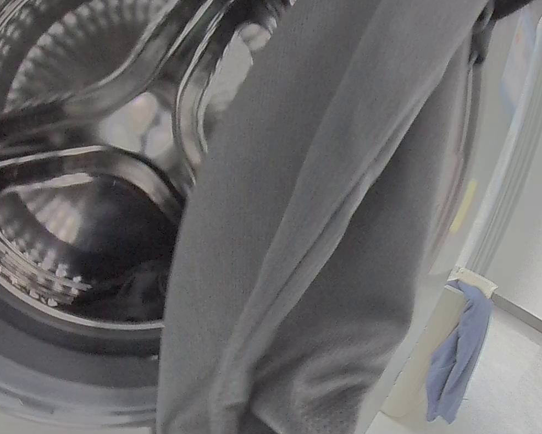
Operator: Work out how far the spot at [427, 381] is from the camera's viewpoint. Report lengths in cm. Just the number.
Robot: 43
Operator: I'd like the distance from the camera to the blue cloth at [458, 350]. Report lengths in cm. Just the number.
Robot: 41
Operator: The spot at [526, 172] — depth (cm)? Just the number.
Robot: 163
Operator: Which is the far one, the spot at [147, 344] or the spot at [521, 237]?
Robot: spot at [521, 237]
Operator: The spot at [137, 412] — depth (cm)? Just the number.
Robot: 14
